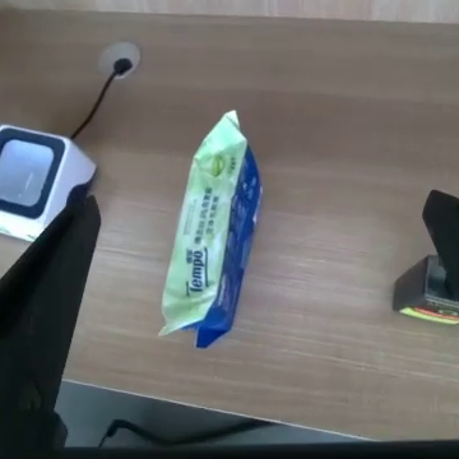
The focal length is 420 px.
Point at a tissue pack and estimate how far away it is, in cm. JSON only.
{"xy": [214, 236], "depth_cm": 35.1}
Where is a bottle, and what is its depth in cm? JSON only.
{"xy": [434, 291], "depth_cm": 31.9}
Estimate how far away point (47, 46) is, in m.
0.578
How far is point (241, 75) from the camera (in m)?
0.520
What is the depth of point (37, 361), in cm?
8.0
